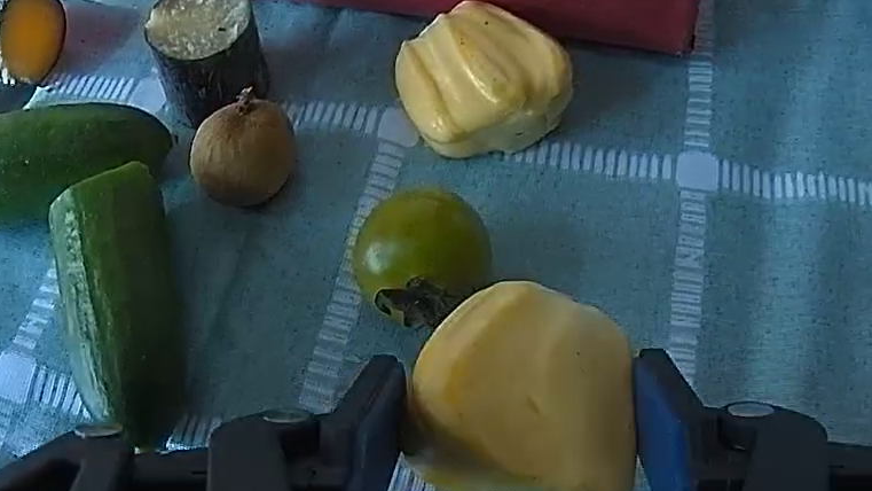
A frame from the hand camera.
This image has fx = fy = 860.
The brown round fruit located at (241, 156) is approximately 32 mm in width.
The green tomato located at (419, 250) and the brown round fruit located at (241, 156) are 62 mm apart.
